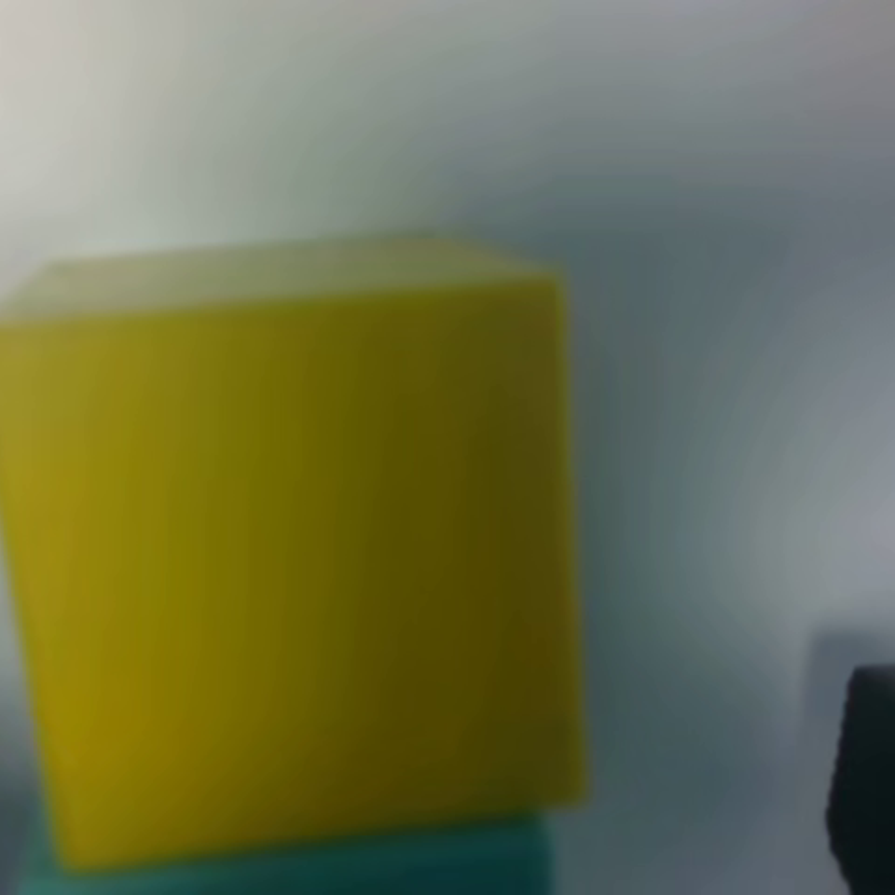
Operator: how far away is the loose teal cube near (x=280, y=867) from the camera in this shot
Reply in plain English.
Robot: The loose teal cube near (x=280, y=867) sits about 9 cm away.
